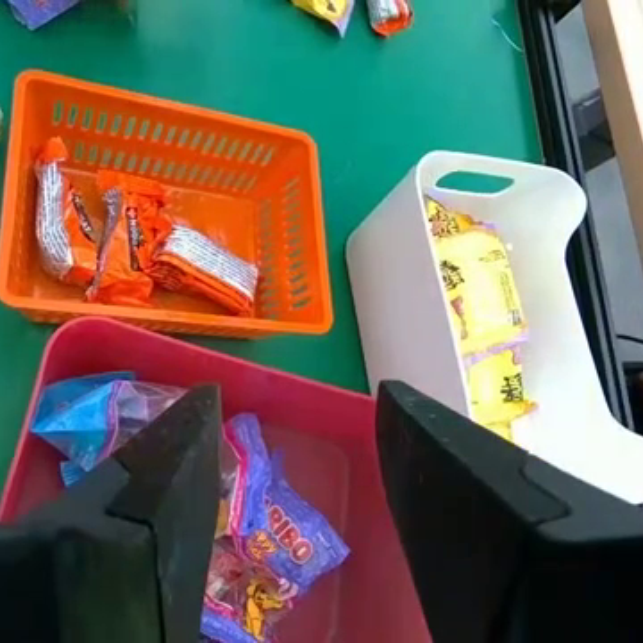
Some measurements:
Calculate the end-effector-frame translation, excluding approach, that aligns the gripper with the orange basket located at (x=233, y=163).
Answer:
left 0.015 meters, up 0.024 meters
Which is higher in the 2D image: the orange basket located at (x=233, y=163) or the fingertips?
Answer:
the orange basket located at (x=233, y=163)
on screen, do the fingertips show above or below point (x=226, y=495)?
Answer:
above
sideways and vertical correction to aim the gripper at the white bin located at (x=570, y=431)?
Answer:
right 0.191 meters, down 0.132 meters
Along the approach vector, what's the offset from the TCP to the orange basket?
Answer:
0.235 meters
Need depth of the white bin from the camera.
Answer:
0.353 meters
